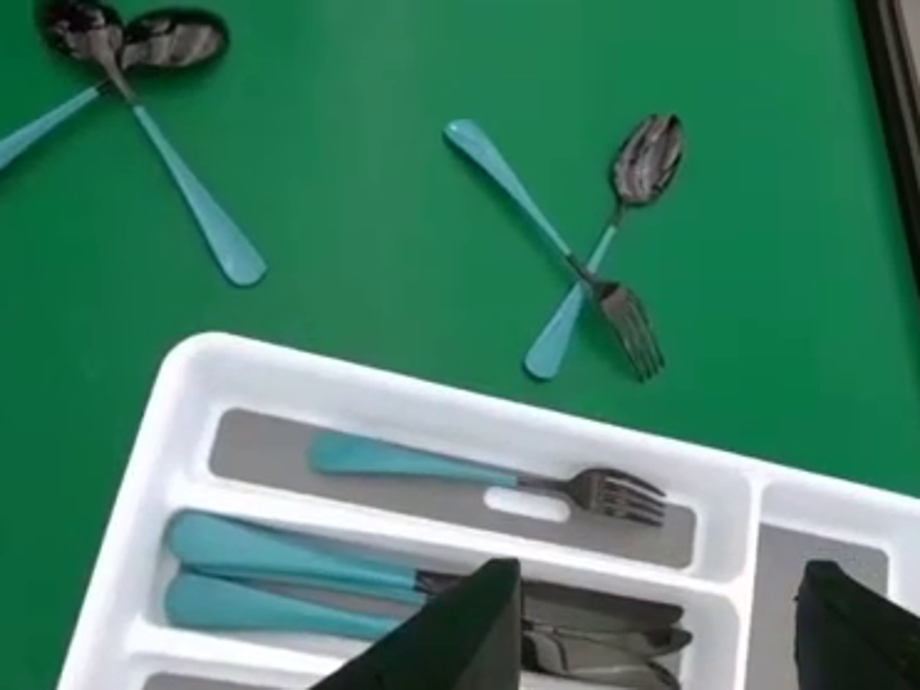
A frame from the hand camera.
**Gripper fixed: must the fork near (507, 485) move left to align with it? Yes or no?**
No

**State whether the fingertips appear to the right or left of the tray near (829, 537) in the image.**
left

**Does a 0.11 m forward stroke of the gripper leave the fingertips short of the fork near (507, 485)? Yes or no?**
Yes

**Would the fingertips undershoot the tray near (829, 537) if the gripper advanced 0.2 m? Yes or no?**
Yes

